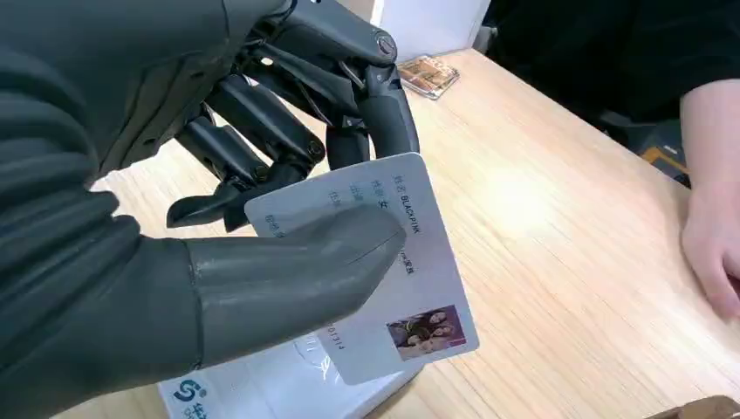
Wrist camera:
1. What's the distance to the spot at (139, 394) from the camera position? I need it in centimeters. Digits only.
18.0
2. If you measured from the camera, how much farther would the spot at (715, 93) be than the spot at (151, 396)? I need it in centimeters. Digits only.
19.1
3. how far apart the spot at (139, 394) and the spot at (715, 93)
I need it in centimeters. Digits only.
53.5
